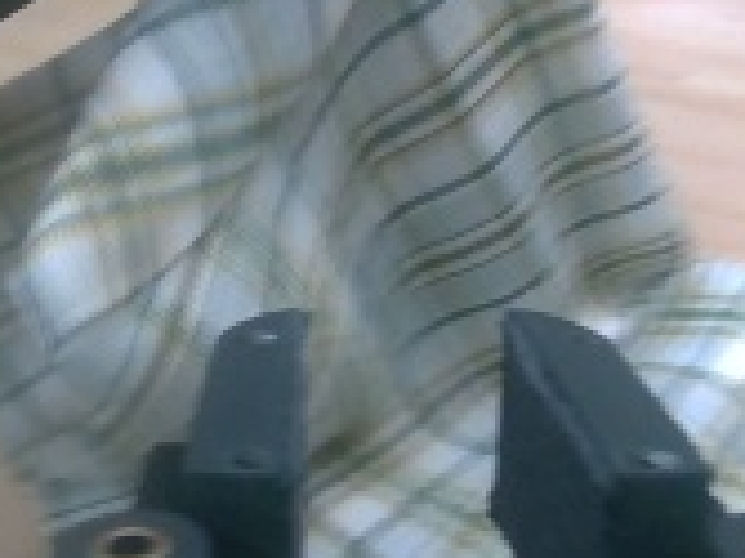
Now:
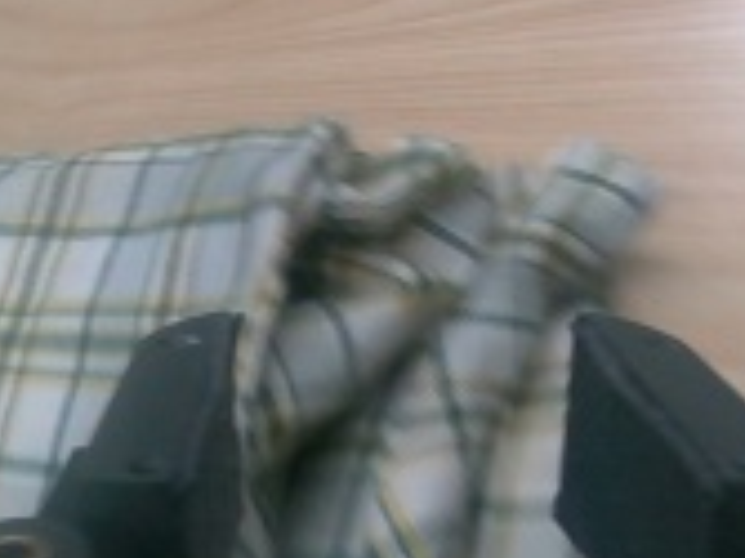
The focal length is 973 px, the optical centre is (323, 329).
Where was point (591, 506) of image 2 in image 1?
on the gripper
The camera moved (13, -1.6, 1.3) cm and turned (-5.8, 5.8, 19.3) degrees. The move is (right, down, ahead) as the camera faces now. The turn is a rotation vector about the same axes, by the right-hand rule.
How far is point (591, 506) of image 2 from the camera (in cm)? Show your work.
Match in image 1: it moves with the camera, so can't triangulate
Estimated depth ≈ 9.3 cm
